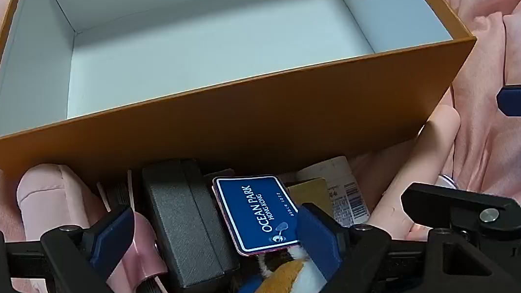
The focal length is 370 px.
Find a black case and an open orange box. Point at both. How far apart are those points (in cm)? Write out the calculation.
Black case: at (189, 228), depth ≈ 18.2 cm
Open orange box: at (230, 120), depth ≈ 18.0 cm
Offset in the image plane ≈ 6.0 cm
Depth offset = 18.2 - 18.0 = 0.2 cm
Distance = √(offset in the image plane² + depth offset²) = √(6.0² + 0.2²) = 6.0 cm
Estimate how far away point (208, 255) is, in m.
0.17
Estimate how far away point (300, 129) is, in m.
0.20
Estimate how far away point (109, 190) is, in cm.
21.7
